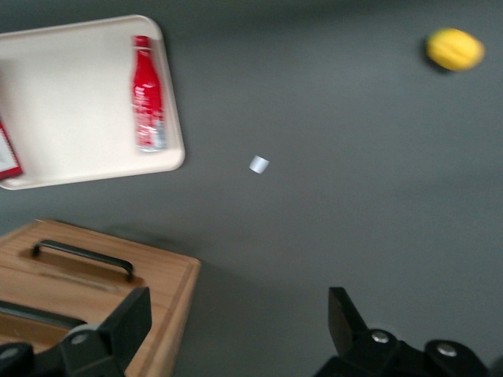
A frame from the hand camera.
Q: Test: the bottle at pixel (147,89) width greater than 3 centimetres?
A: yes
